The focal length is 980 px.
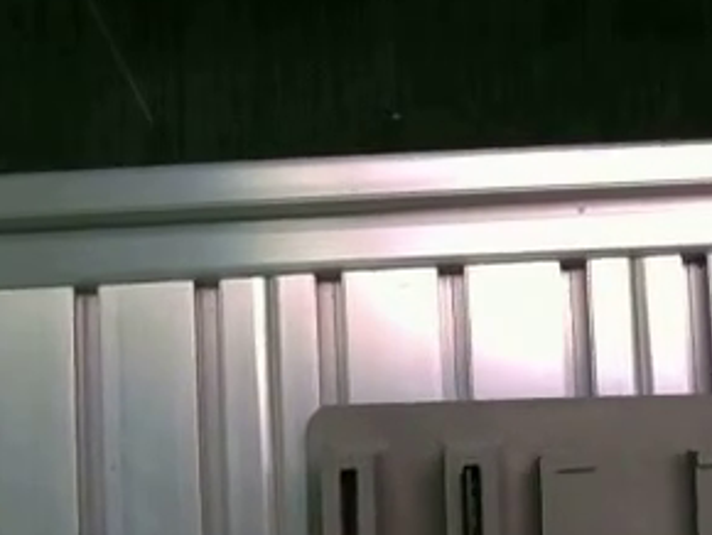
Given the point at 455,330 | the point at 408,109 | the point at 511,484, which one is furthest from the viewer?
the point at 408,109

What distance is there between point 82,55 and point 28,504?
967 mm

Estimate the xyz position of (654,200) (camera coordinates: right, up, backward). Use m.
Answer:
(0.097, 0.022, -0.312)

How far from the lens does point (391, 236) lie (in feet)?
1.05

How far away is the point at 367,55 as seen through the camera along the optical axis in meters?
1.17

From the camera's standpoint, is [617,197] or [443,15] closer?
[617,197]

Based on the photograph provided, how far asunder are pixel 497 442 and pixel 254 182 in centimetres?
11.5

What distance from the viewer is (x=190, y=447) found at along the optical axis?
316mm

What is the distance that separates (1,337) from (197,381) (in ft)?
0.21

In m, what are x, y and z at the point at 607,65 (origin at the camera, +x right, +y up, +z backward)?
(0.293, 0.235, -1.133)

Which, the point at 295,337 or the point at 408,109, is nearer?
the point at 295,337

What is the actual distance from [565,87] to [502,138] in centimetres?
9.6

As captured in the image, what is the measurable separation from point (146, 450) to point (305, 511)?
0.183ft

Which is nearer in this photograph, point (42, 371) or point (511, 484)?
point (511, 484)

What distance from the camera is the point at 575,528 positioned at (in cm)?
28.3

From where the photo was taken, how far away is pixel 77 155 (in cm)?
119.1

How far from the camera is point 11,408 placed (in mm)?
324

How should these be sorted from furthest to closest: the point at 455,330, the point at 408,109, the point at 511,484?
the point at 408,109 > the point at 455,330 > the point at 511,484

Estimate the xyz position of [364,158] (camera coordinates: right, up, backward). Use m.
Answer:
(0.004, 0.035, -0.325)

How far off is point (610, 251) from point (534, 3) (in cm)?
90.6

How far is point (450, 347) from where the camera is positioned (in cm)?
31.3

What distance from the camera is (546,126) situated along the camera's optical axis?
3.705 ft

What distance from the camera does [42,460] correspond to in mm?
320
